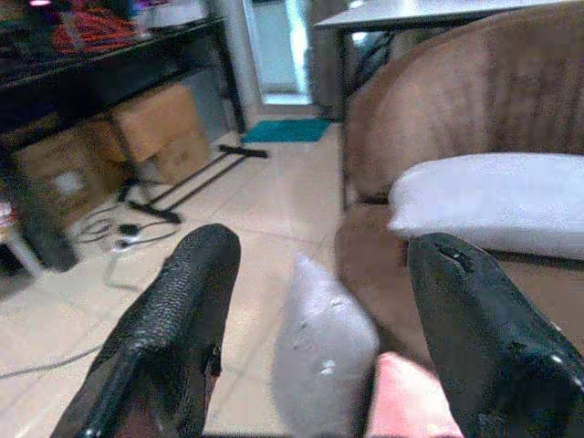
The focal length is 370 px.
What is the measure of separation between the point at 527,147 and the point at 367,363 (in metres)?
0.597

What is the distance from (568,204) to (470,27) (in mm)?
520

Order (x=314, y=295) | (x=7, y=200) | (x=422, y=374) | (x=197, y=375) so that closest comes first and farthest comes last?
1. (x=197, y=375)
2. (x=422, y=374)
3. (x=314, y=295)
4. (x=7, y=200)

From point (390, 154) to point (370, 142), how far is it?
0.172ft

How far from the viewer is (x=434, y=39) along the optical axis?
0.873m

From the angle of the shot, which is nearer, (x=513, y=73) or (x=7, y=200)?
(x=513, y=73)

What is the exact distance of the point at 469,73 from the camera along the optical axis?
0.834 m

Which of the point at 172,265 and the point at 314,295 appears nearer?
the point at 172,265

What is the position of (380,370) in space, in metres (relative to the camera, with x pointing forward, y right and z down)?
(0.617, 0.136, 0.249)

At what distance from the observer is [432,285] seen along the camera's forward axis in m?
0.086

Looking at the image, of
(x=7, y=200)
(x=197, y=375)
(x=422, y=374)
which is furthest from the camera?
(x=7, y=200)

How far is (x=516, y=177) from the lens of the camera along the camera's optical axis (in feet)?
2.023

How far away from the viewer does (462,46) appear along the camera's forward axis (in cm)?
84.1

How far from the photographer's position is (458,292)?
7.5 centimetres

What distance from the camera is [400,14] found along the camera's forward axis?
3.483 feet

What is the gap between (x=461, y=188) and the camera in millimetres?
627

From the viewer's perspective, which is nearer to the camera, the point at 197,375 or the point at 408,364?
the point at 197,375

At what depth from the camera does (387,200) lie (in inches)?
34.61

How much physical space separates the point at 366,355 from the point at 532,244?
0.321 m

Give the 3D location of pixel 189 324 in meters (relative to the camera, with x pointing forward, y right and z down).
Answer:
(0.065, -0.019, 0.018)

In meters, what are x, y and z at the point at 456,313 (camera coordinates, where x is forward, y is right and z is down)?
(0.075, 0.032, 0.019)

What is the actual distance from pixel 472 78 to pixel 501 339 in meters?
0.916

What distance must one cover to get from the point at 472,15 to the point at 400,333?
815 mm
